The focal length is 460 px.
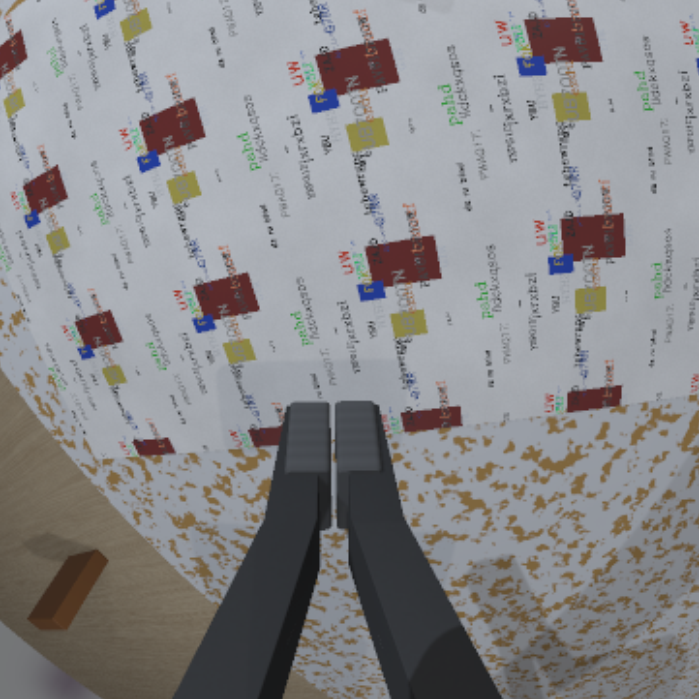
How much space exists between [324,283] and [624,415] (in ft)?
0.407

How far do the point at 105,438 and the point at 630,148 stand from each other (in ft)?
0.808

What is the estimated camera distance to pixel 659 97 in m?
0.108

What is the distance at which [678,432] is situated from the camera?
157mm

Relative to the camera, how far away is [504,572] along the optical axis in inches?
8.02

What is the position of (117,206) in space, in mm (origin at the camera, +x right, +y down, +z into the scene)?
(-83, -54, 149)

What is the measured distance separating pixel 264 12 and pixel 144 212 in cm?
8.0

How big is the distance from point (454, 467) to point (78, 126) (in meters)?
0.196

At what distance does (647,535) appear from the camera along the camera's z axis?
182 mm

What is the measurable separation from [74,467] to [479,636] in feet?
5.764

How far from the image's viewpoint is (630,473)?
0.168 m

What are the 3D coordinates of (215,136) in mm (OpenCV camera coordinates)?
(-42, -70, 135)

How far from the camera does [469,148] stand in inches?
5.02

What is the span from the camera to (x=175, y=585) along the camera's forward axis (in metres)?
1.790

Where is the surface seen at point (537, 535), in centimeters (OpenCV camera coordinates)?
(8.8, 8.4, 19.0)

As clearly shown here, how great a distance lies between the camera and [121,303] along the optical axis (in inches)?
6.57

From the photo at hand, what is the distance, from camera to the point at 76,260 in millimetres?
161

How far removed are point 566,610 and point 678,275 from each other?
0.191 meters
